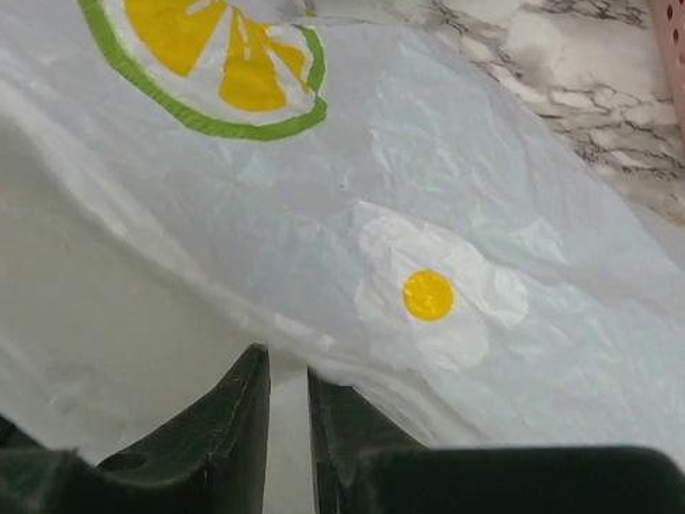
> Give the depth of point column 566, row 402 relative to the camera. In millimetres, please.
~146 mm
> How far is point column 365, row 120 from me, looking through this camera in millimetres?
~164 mm
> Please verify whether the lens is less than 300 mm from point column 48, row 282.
yes
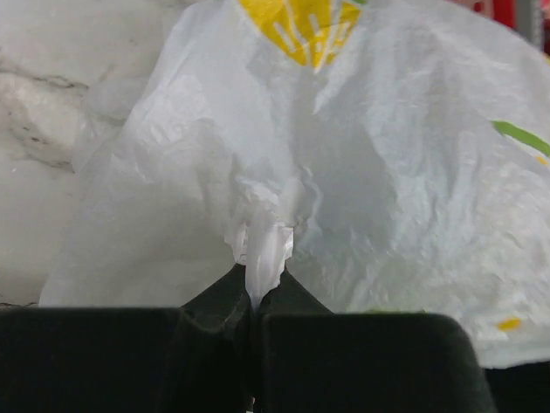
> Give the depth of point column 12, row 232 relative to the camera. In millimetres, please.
~156 mm
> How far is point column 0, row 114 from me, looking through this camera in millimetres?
~149 mm
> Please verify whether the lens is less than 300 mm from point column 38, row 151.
yes
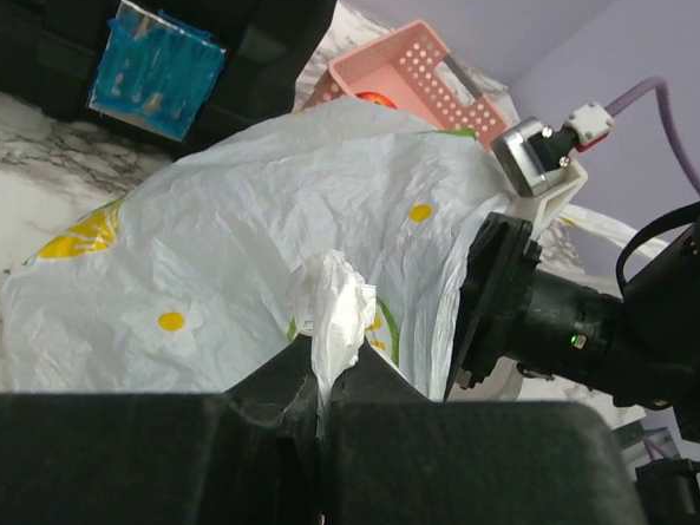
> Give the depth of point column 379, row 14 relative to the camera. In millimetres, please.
~778 mm
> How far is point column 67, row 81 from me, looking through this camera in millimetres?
~309 mm
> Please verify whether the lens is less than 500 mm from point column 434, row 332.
yes
